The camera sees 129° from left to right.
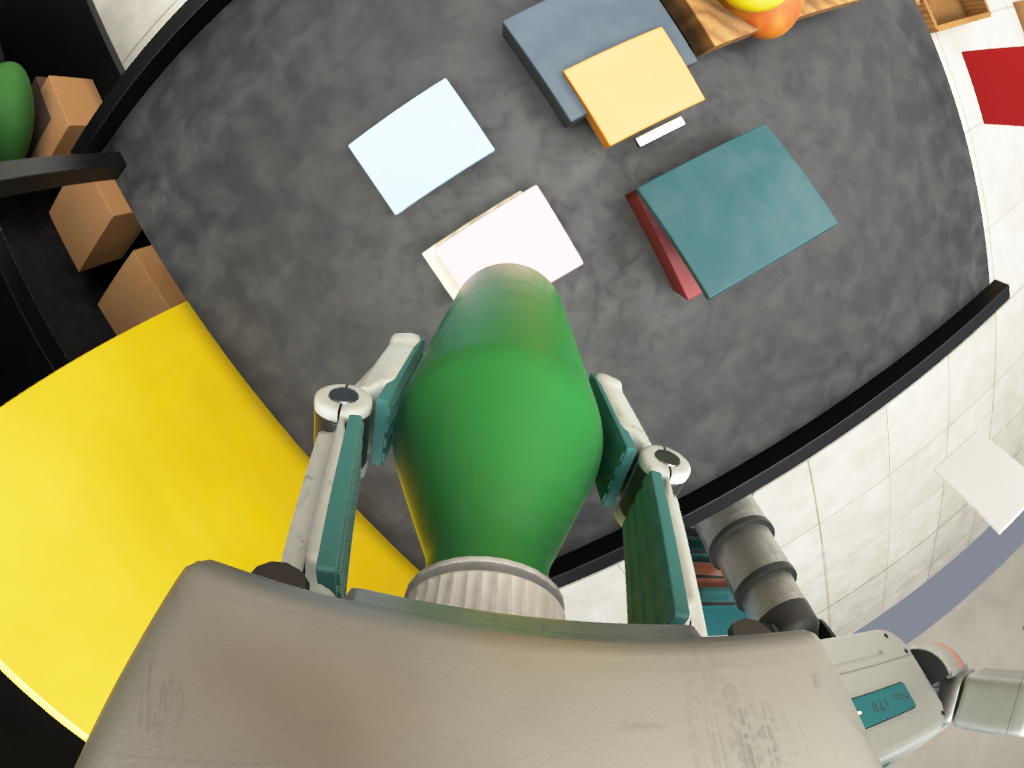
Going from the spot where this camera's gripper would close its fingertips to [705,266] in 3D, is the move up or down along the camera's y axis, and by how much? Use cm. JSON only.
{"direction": "up", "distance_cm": 11.5}

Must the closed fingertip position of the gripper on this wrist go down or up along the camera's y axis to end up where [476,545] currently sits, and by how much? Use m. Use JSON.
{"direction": "down", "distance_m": 0.027}

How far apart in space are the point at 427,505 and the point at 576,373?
0.063 meters

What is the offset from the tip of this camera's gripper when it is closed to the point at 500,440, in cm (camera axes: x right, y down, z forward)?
(0.1, 0.8, -6.4)

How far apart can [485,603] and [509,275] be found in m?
0.186

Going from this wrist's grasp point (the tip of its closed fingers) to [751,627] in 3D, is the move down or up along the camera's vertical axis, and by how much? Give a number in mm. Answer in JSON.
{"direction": "down", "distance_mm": 34}

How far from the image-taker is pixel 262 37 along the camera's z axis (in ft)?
1.221

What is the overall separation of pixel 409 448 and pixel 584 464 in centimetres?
4.8

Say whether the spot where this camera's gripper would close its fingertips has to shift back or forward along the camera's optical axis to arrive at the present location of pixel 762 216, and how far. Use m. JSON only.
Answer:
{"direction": "forward", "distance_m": 0.200}

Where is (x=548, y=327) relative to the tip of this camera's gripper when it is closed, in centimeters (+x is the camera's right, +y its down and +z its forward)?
(1.7, -2.7, -0.8)

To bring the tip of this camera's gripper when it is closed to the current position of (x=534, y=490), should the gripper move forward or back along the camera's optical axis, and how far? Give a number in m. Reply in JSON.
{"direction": "back", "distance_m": 0.070}

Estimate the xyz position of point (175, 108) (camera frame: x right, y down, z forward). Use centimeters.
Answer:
(-43.7, -35.8, 39.6)

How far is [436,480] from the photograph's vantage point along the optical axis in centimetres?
10.5

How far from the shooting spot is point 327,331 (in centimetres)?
53.2

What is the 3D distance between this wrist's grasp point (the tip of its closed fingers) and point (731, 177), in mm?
368

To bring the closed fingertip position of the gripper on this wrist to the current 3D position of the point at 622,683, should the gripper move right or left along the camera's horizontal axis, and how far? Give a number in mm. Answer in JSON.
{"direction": "right", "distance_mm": 16}

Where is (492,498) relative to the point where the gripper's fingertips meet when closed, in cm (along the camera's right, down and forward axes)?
(-0.1, 1.9, -7.5)

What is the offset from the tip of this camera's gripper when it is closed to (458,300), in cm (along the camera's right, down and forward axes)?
(-2.2, -4.6, 4.2)

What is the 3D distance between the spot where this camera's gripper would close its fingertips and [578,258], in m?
0.341

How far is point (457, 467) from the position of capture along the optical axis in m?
0.105
